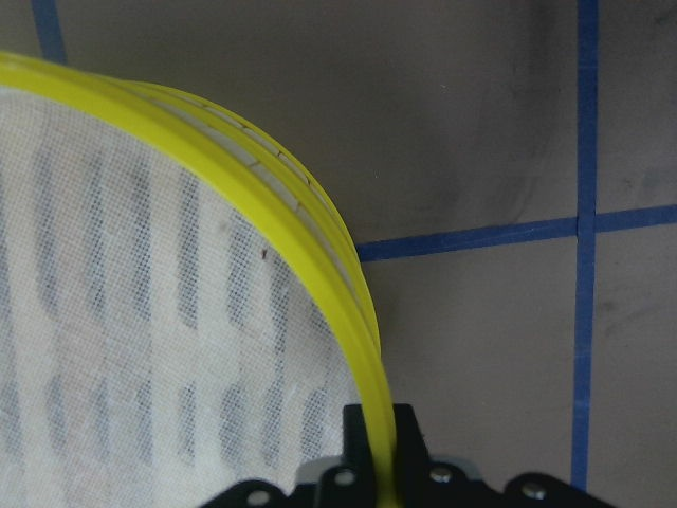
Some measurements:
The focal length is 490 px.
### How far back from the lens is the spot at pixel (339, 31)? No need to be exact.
22 centimeters

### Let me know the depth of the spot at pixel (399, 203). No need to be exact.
24 centimeters

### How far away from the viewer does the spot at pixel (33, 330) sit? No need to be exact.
16 centimeters

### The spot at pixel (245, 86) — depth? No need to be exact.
22 centimeters

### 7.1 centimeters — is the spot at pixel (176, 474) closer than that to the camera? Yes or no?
No

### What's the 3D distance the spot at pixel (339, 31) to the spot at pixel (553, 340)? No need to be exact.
19 centimeters

